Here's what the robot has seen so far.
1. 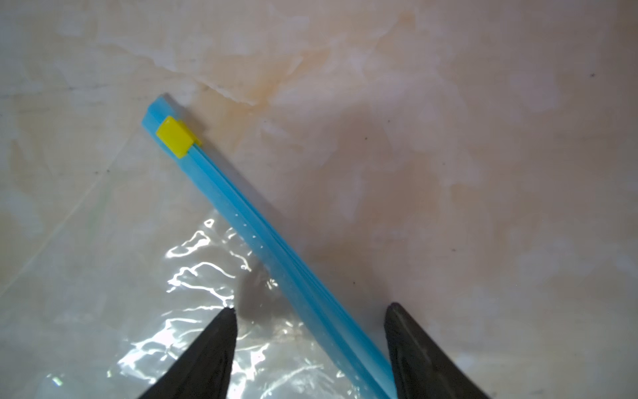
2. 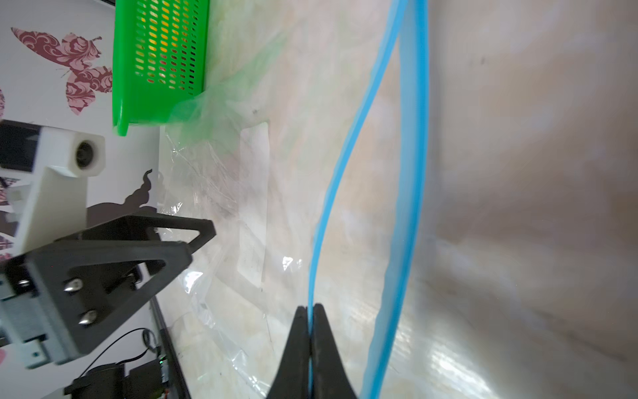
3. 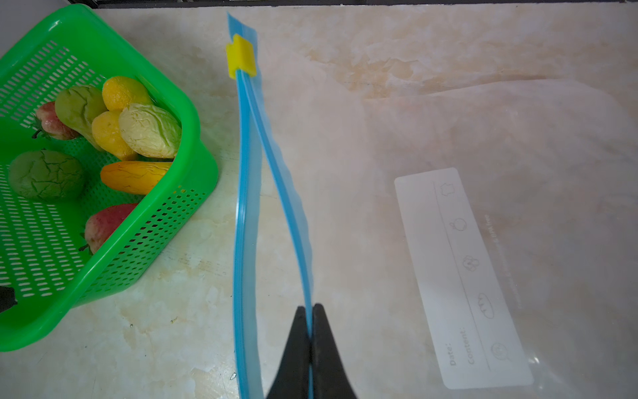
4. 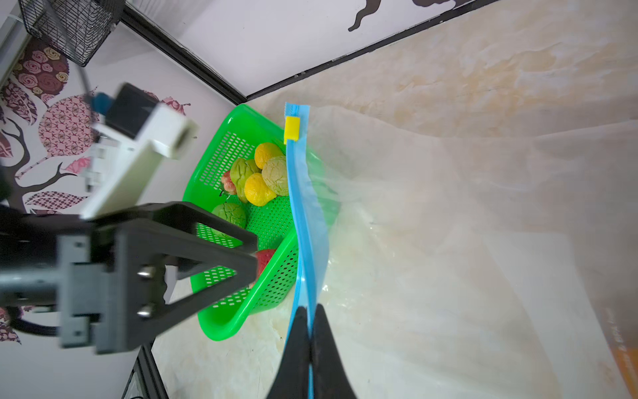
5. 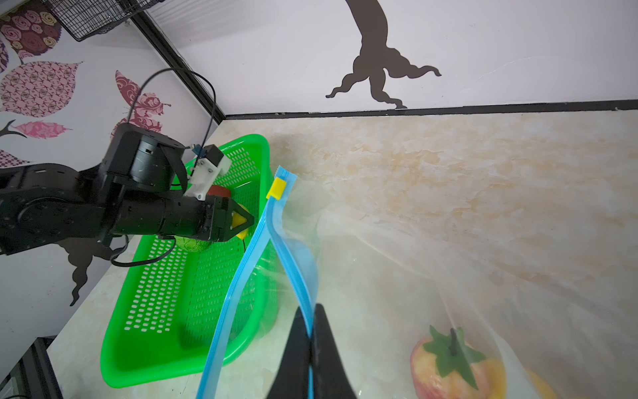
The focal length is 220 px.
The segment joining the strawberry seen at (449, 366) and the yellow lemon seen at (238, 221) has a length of 33.6 cm.
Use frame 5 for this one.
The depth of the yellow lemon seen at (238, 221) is 39.1 cm.
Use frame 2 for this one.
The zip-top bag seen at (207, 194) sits 31.9 cm from the camera.
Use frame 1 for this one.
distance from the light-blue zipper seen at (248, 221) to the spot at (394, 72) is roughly 8.4 cm
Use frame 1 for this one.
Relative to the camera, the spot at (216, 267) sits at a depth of 10.2 cm.
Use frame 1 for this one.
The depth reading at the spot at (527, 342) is 9.5 cm.
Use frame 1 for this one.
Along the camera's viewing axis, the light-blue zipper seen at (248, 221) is 9.8 cm out.
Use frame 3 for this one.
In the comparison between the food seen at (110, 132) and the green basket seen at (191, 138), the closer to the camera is the green basket.
